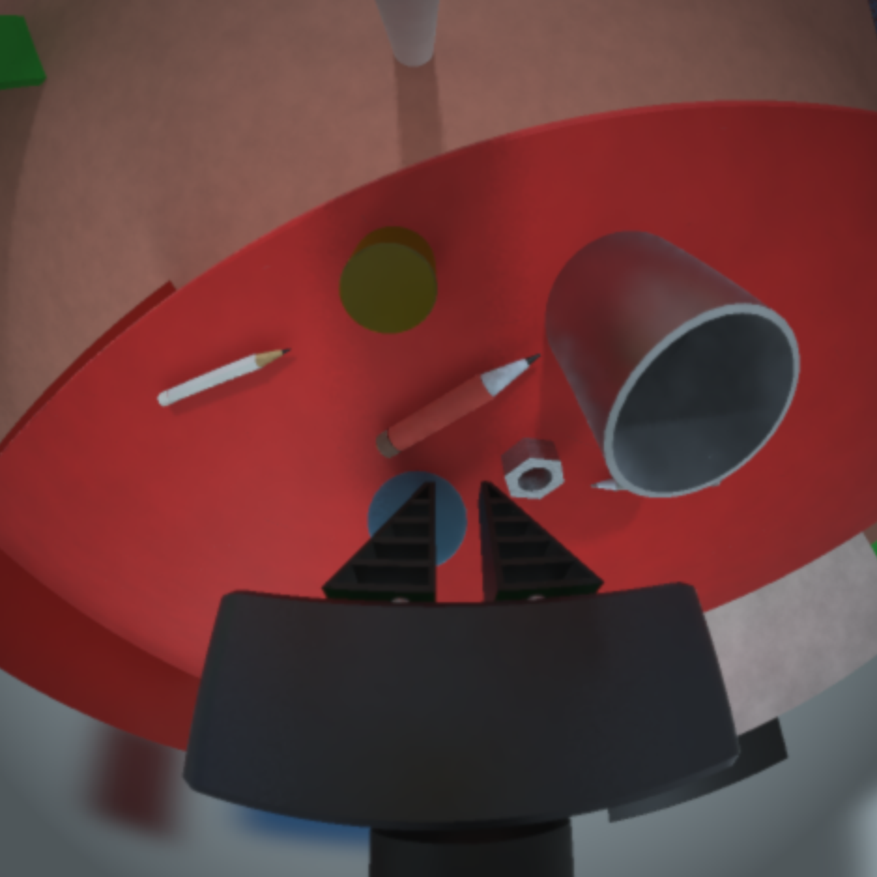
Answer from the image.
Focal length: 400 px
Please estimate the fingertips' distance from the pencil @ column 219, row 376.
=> 132 millimetres
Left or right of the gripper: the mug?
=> Right
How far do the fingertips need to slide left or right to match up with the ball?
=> Left 2 millimetres
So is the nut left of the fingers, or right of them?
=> Right
